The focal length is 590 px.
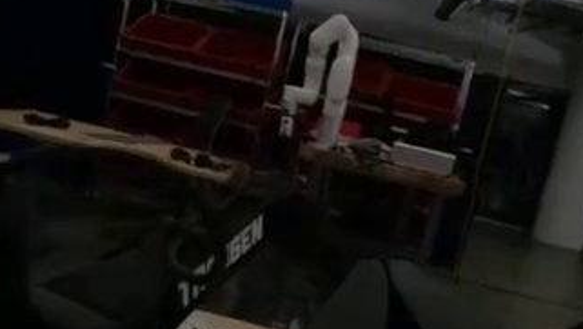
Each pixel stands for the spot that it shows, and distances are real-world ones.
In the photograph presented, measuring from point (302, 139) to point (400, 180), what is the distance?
0.517 metres

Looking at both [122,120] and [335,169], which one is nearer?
[335,169]

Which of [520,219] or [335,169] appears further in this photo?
[520,219]

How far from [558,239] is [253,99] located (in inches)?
122.15

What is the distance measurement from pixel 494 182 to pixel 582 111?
3.193 feet

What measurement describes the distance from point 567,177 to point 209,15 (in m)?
3.357

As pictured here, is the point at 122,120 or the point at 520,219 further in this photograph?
the point at 520,219

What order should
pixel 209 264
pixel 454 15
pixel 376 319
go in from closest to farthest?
pixel 376 319 → pixel 209 264 → pixel 454 15

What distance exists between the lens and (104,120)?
3.920 m

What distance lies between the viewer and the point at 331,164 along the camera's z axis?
2663 millimetres

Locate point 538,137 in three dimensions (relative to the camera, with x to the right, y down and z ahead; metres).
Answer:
(2.176, -0.239, 5.040)

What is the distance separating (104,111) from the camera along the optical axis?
3.905 m

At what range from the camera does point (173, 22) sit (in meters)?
3.980

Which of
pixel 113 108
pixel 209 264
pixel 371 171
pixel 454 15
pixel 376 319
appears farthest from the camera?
pixel 454 15

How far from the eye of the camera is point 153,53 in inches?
154.04

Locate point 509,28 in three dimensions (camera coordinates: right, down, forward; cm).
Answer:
(186.6, -116.3, 494.5)

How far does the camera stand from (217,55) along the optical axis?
389.3 cm

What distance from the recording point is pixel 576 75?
496.1 centimetres

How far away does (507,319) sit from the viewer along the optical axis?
382.8 cm

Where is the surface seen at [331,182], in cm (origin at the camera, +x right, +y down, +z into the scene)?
(19.2, 8.8, 277.8)

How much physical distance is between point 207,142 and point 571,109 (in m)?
3.276

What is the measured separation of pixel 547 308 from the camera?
4.130 m

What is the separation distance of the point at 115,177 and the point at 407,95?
2010 millimetres
